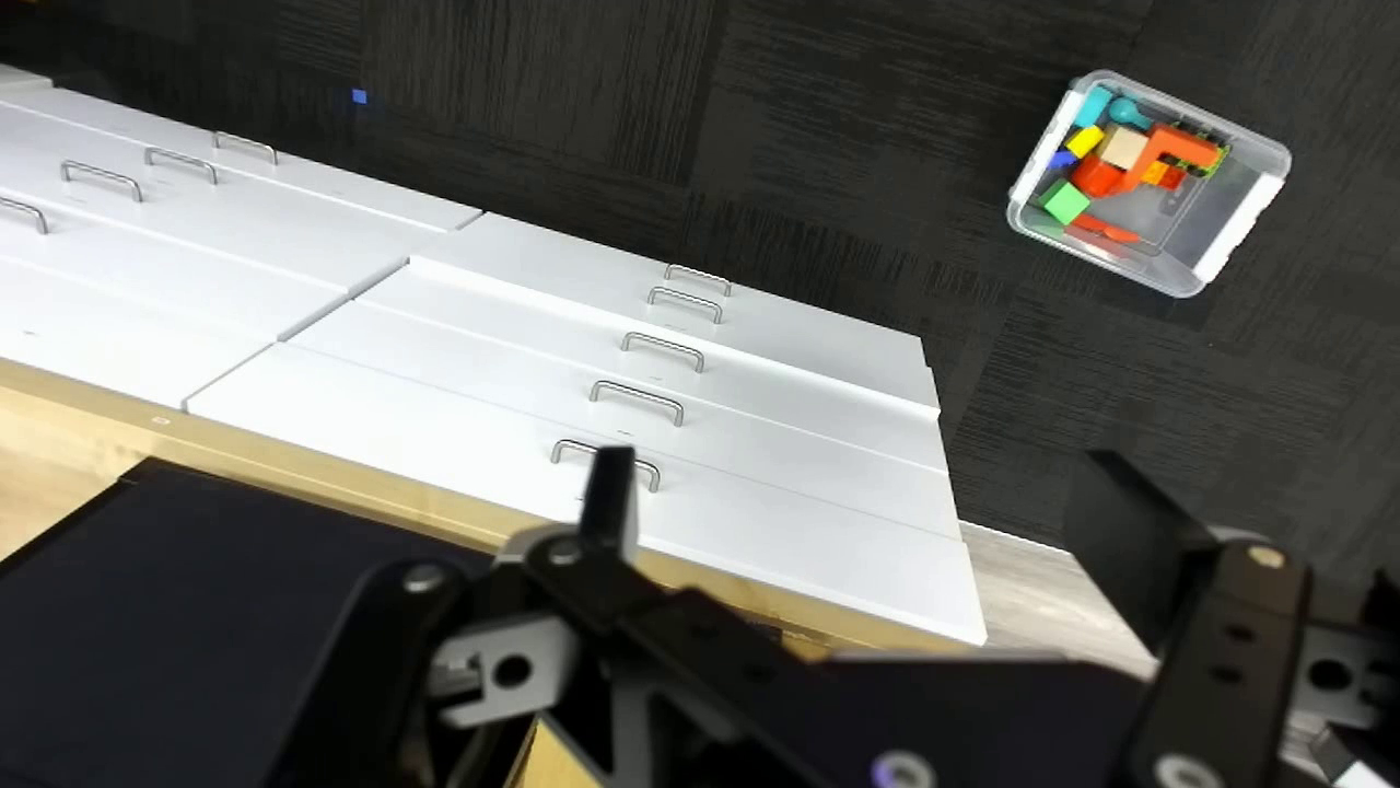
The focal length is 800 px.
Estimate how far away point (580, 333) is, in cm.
109.1
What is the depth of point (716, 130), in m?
1.407
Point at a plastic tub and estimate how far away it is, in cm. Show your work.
Location: (1193, 222)
Opposite edges: (1040, 140), (1248, 229)
Span in pixels = √((1248 - 1040)² + (229 - 140)²) = 226 px
True span ≈ 34.6 cm
Depth = focal length · true span / span in pixels = 800 · 34.6 / 226 = 122.5 cm
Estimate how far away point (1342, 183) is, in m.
1.298
